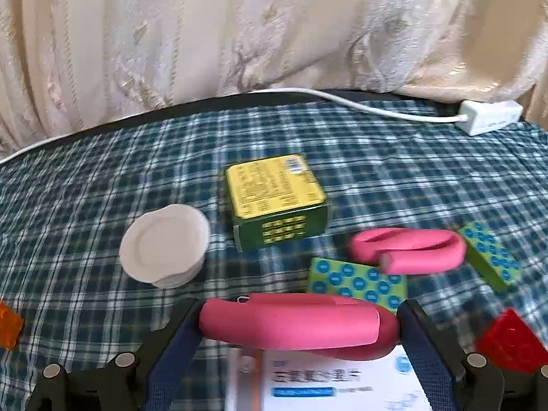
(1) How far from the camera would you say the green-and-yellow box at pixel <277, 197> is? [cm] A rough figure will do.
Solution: Estimated at 19 cm.
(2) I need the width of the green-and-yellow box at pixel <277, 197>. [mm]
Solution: That'd be about 64 mm.
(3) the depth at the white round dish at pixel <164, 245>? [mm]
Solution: About 174 mm.
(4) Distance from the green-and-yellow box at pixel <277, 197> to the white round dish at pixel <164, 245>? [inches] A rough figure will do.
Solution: I get 3 in.
